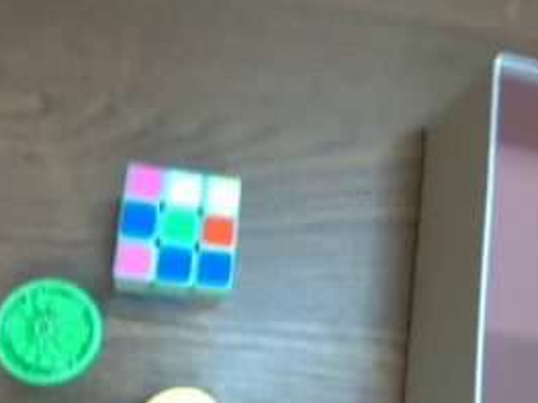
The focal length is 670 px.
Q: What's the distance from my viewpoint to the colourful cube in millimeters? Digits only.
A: 316
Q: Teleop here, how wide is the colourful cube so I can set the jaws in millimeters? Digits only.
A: 55
